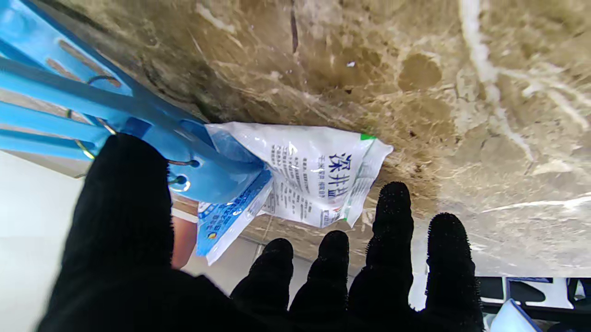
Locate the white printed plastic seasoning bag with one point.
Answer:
(318, 178)

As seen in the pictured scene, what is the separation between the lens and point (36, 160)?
1.401 ft

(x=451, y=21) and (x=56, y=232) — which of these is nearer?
(x=451, y=21)

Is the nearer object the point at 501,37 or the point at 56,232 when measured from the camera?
the point at 501,37

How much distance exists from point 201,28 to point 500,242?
0.883ft

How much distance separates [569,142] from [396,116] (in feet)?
0.25

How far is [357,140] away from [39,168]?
57.6 centimetres

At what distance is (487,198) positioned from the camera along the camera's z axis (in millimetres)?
163

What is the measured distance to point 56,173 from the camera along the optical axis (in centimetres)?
44.7

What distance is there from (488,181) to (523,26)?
0.10 m

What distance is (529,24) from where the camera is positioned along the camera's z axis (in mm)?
77

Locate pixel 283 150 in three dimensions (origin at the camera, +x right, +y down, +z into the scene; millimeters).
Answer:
(-8, -11, 137)

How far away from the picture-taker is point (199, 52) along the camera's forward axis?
12.0cm

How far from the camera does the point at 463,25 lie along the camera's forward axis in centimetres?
8.2

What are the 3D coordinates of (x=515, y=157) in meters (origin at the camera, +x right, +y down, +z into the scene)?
(0.109, -0.006, 0.126)

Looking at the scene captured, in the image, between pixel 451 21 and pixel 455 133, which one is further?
pixel 455 133

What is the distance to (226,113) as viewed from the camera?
6.15 inches

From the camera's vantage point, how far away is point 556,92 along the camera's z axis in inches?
3.64
